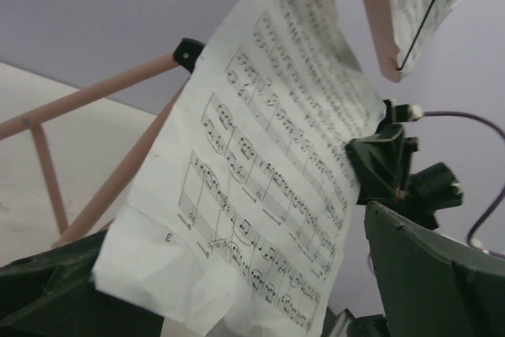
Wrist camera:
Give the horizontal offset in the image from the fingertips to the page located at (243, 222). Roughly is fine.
Left 2 centimetres
